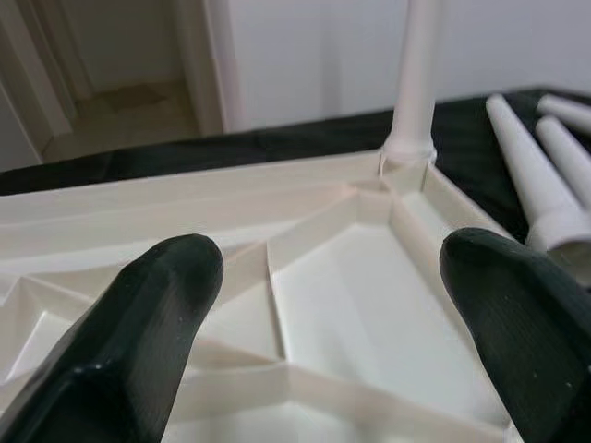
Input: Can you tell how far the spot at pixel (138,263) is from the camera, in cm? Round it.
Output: 7 cm
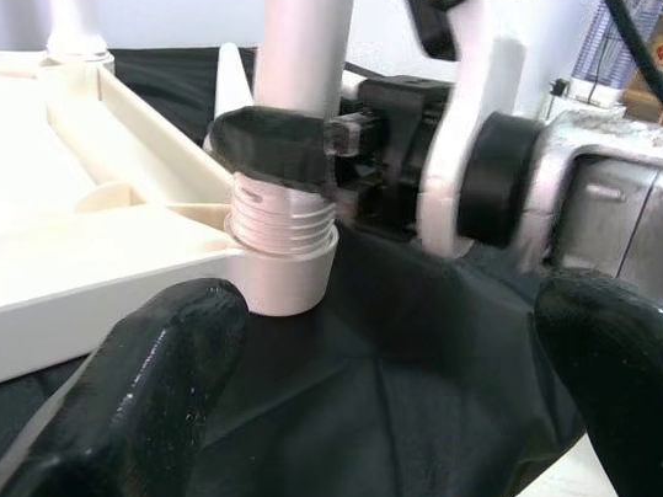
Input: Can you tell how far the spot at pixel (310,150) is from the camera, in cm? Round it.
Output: 16 cm
